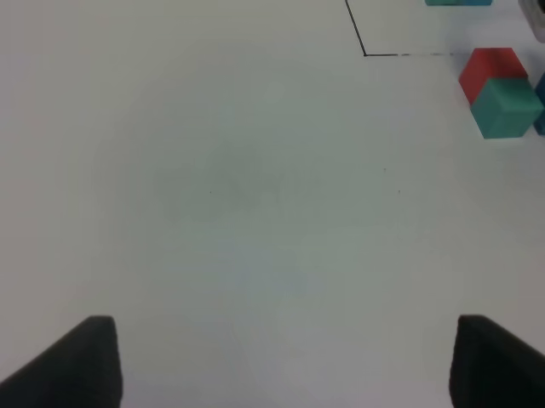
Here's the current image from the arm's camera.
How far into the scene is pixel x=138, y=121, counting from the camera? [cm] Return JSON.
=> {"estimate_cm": 45.5}
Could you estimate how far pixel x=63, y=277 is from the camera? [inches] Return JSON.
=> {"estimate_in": 14.4}
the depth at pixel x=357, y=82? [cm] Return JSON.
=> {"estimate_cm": 51.3}
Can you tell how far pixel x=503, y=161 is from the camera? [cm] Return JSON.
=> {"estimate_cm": 47.2}
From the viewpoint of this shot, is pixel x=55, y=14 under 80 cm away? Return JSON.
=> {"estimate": true}
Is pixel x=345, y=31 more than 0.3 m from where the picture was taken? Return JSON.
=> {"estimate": true}
